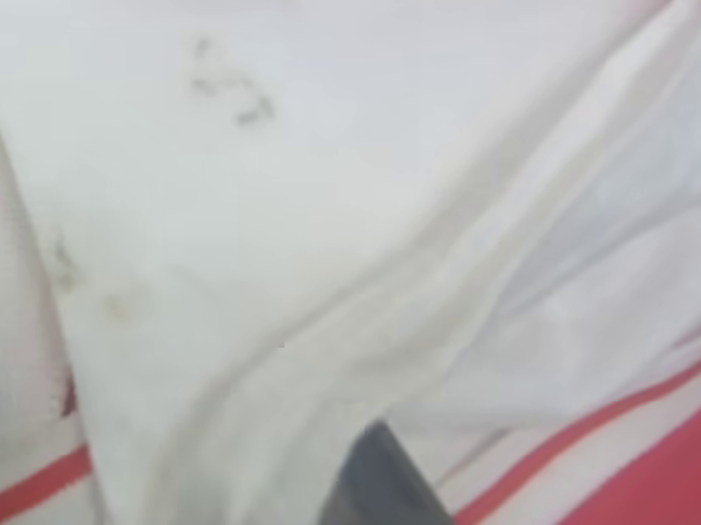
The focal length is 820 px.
Prompt: Tell me: the spot at (x=25, y=450) or the spot at (x=574, y=35), which is nearer the camera?
Response: spot at (x=25, y=450)

Prompt: Please estimate how far the spot at (x=606, y=377) lies from the spot at (x=574, y=35). (Unit: cm) Roughly is fine. Just the number.
Response: 5

Prompt: Estimate the camera's range to the spot at (x=370, y=142). (Unit: cm) Roughly is fine. Just the number.
Response: 12

Prompt: Estimate how far from the lens the spot at (x=35, y=265) is. (Unit: cm) Roughly is fine. Just the number.
Response: 11

Prompt: What distance separates the spot at (x=606, y=377) from the camera, in cm? Roughly is fine. Just the number.
Response: 13

Prompt: Checking: how far is the spot at (x=82, y=14) from my camera right now, in cm? Roughly is fine. Just the number.
Response: 11

